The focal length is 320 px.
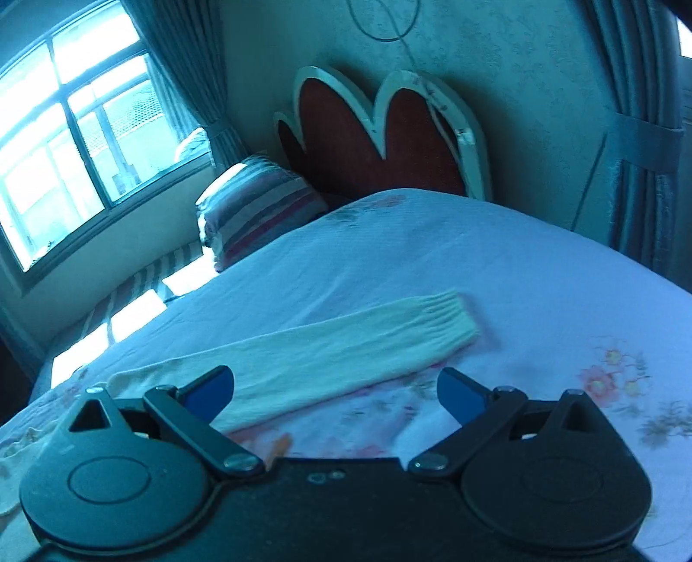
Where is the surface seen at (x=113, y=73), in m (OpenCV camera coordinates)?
(-1.384, -1.364, 1.273)

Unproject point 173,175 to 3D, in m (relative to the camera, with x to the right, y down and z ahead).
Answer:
(-0.990, -0.712, 1.679)

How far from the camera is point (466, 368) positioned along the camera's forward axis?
220 mm

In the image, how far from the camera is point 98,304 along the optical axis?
1.634 meters

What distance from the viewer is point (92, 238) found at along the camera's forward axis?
1.543 m

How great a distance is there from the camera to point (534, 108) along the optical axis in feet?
1.620

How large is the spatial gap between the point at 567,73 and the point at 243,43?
5.833ft

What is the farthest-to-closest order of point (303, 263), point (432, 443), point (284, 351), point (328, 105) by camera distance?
point (328, 105) → point (303, 263) → point (284, 351) → point (432, 443)

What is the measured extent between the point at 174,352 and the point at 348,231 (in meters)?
0.293

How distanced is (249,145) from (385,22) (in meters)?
1.269

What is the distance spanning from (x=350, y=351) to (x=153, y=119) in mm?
2060

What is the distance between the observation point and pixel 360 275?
0.361m

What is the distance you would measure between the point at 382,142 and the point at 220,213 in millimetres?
696

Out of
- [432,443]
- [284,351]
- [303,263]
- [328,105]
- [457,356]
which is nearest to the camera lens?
[432,443]

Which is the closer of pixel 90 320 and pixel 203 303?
pixel 203 303

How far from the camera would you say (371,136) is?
96.6 cm

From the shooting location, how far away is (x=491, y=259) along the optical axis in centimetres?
30.3

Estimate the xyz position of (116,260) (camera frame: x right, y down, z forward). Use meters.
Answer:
(-1.375, -0.199, 1.659)

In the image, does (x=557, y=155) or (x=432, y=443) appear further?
(x=557, y=155)

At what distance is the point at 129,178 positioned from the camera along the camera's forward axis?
5.310 ft

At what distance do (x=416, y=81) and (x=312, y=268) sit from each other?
0.588m

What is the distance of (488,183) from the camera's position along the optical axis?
685mm

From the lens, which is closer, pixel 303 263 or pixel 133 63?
pixel 303 263
